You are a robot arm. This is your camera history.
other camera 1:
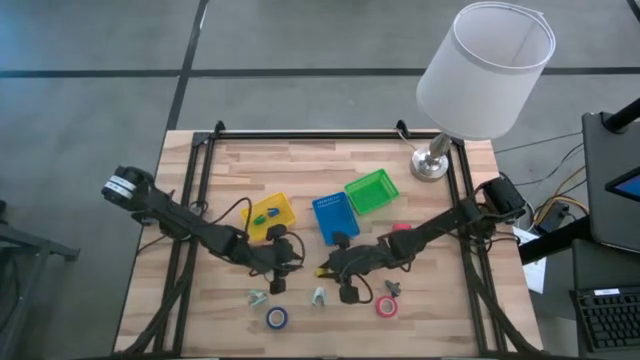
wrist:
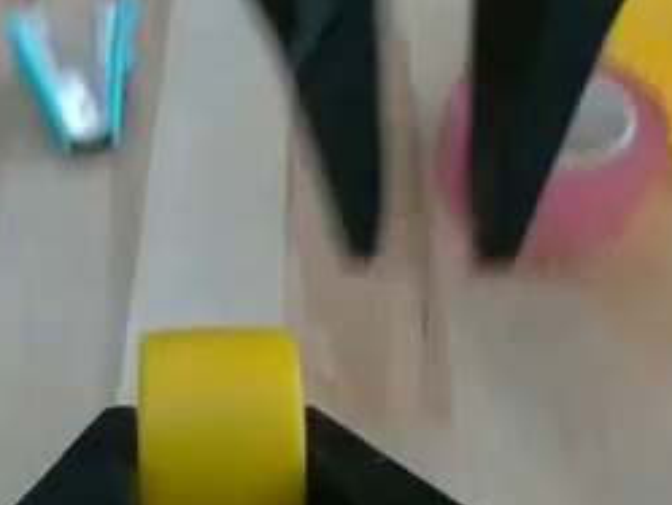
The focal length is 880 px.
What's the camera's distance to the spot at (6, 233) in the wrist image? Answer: 10.0 in
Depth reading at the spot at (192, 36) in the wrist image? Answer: 12.8 in
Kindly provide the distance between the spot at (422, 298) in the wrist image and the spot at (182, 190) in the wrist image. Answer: 3.2 in
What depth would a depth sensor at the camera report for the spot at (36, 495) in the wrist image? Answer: 3.0 in
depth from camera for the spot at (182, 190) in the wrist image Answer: 10.7 in
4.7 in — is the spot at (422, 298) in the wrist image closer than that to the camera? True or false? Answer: false
